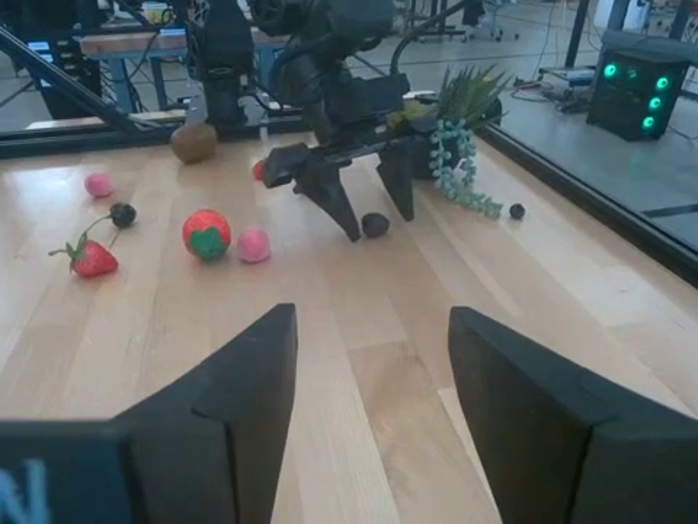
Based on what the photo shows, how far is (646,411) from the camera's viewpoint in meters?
0.066

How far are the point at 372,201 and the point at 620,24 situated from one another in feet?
11.568

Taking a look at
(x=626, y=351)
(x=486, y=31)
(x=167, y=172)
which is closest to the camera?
(x=626, y=351)

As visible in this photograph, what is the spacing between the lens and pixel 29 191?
0.538 meters

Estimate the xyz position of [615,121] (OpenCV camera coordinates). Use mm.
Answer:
(1640, -865, 2981)

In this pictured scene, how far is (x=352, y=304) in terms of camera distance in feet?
1.184

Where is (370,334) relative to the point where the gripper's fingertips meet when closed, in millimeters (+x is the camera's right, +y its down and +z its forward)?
(10, 32, 222)

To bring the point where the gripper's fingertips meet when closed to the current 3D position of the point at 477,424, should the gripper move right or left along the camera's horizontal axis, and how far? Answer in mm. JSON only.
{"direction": "right", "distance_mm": 20}

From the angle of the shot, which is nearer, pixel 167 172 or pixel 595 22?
pixel 167 172

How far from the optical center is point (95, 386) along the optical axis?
0.290 m

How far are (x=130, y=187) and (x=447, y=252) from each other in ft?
1.237

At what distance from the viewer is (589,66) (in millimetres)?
3548

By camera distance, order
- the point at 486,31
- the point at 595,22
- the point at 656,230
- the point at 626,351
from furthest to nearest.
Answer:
the point at 486,31
the point at 595,22
the point at 656,230
the point at 626,351

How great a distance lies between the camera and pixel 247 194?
52.6 cm

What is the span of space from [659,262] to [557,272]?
0.097 metres

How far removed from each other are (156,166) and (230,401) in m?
0.601

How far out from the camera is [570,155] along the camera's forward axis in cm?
269.1

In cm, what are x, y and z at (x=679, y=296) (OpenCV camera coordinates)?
(25.0, 2.6, 37.0)

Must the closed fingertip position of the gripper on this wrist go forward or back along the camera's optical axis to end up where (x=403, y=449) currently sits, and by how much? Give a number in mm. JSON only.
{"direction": "forward", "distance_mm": 146}

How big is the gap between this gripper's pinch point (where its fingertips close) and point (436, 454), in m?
0.170

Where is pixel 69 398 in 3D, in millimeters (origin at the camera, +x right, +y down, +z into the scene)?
(-173, 84, 282)

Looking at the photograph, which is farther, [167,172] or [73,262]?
[167,172]

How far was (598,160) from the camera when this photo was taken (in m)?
2.625

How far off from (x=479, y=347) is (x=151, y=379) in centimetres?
26.0

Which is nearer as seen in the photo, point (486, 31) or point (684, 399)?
point (684, 399)

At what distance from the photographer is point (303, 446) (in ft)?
0.840

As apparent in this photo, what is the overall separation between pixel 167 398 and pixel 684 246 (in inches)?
18.29
